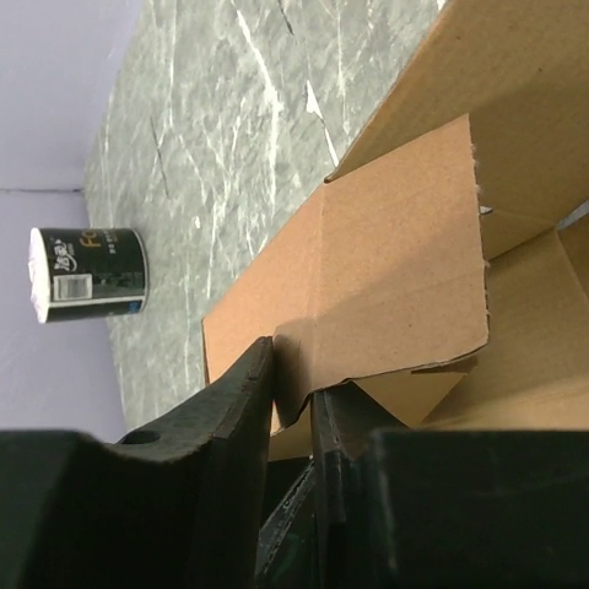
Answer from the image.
The box at (527, 101) sideways from the fingers: how far? [m]
right: 0.057
what depth is the box at (527, 101) at
[m]
0.113
